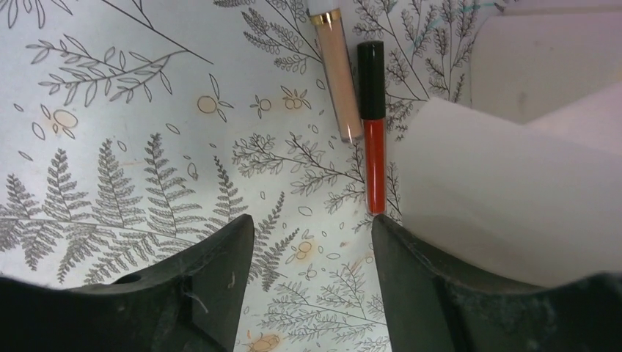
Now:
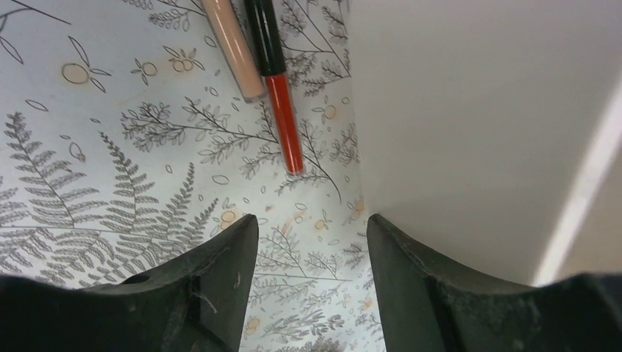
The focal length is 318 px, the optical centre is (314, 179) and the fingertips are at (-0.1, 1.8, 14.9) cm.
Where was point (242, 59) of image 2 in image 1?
[346, 101]
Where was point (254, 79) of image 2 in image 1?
[354, 121]
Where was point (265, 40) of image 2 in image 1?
[369, 87]
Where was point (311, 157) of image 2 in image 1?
[392, 199]
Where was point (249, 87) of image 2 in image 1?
[348, 128]
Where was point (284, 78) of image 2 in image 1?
[382, 123]
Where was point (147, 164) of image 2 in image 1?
[245, 189]
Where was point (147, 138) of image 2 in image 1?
[250, 165]
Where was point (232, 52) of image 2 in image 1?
[338, 95]
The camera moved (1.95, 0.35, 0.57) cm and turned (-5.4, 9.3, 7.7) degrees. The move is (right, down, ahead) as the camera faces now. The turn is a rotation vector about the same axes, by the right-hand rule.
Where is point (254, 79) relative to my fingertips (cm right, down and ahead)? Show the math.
Match in image 1: (354, 121)
Lens distortion: small
Corrected for the turn = (354, 121) rotated by (5.4, -9.3, -7.7) degrees = (292, 88)
Disparity in x = 292 − 254 = 38 px
Pixels from centre = 292 − 314 = -22 px
Depth = (focal length × move right − pixels from centre × move ahead) ÷ disparity = (318 × 1.95 − (-22) × 0.57) ÷ 38 = (620.1 − (-12.54)) ÷ 38 = 632.64 ÷ 38 = 16.6 cm
Right of the camera = (x − centre x) × depth ÷ focal length = (254 − 314) × 16.6 ÷ 318 = -3.1 cm
Down from the camera = (y − centre y) × depth ÷ focal length = (79 − 179) × 16.6 ÷ 318 = -5.2 cm
From the fingertips = (right, down, depth) − fingertips = (-3.1, -5.2, 16.6) − (-0.1, 1.8, 14.9) = (-3.0, -7.0, 1.7) cm
Between the fingers? no
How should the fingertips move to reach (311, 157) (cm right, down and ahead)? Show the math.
Match in image 1: (392, 199)
Lens distortion: small
Corrected for the turn = (392, 199) rotated by (5.4, -9.3, -7.7) degrees = (339, 162)
Disparity in x = 339 − 311 = 28 px
Pixels from centre = 339 − 314 = 25 px
Depth = (focal length × move right − pixels from centre × move ahead) ÷ disparity = (318 × 1.95 − 25 × 0.57) ÷ 28 = (620.1 − 14.25) ÷ 28 = 605.85 ÷ 28 = 21.6 cm
Right of the camera = (x − centre x) × depth ÷ focal length = (311 − 314) × 21.6 ÷ 318 = -0.2 cm
Down from the camera = (y − centre y) × depth ÷ focal length = (157 − 179) × 21.6 ÷ 318 = -1.5 cm
From the fingertips = (right, down, depth) − fingertips = (-0.2, -1.5, 21.6) − (-0.1, 1.8, 14.9) = (-0.1, -3.3, 6.7) cm
Between the fingers? no
